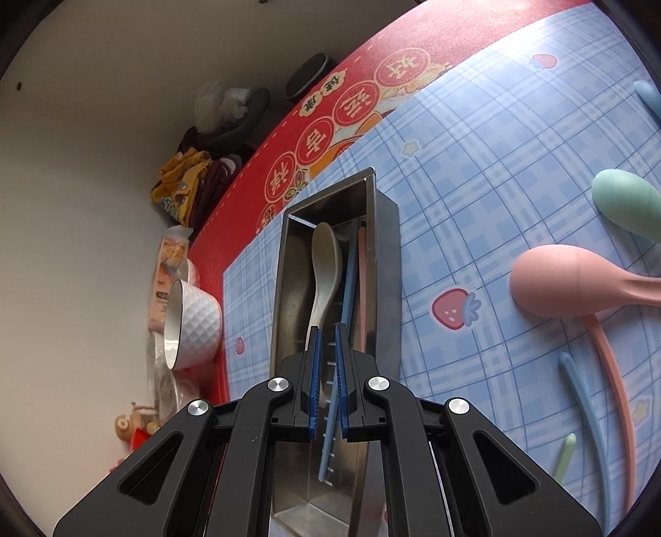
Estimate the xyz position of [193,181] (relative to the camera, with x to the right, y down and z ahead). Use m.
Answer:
(-0.390, -0.274, 0.649)

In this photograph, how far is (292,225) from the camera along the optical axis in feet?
0.698

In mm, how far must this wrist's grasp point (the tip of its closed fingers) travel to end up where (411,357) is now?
59

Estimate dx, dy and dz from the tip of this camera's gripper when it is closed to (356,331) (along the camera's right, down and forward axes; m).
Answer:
(0.022, 0.005, 0.054)

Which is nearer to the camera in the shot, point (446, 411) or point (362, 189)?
point (446, 411)

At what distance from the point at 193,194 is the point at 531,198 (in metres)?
0.757

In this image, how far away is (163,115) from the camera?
0.816 m

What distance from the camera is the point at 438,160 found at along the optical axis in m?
0.161

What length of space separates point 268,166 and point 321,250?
23.9 centimetres

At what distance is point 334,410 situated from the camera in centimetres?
17.8

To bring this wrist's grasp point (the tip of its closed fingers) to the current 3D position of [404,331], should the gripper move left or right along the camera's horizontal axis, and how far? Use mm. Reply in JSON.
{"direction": "right", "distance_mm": 50}

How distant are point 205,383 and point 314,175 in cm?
38.7

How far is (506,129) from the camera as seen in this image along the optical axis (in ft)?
0.398

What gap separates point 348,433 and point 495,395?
95mm

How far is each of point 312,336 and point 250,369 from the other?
0.212m

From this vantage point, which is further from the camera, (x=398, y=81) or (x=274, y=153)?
(x=274, y=153)

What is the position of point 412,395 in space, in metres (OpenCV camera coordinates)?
(0.028, 0.039, 0.072)

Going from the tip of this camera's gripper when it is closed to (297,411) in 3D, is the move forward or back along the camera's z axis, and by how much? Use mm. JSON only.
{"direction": "back", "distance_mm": 58}

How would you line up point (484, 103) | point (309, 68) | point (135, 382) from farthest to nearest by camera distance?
point (309, 68)
point (135, 382)
point (484, 103)

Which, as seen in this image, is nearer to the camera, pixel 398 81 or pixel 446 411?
pixel 446 411

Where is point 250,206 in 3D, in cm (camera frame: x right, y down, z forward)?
(-11.7, -10.7, 38.0)

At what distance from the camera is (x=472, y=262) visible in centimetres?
13.3

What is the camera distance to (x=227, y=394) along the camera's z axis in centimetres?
32.0

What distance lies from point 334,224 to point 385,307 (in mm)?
101

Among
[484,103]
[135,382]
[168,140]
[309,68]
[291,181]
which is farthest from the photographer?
[168,140]

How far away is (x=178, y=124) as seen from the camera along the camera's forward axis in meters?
0.882

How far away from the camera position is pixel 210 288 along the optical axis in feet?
1.434
